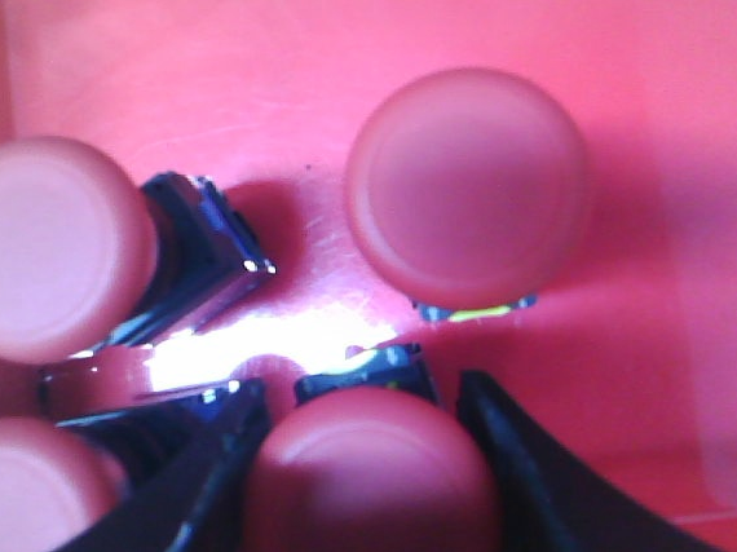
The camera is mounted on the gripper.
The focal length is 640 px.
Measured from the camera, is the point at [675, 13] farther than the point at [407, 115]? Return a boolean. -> true
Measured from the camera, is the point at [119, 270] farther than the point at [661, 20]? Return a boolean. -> false
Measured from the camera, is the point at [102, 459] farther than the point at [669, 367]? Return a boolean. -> false
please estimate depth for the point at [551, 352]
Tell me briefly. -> 16.9 centimeters.
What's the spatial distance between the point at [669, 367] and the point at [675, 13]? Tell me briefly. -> Estimated: 9.4 centimeters.
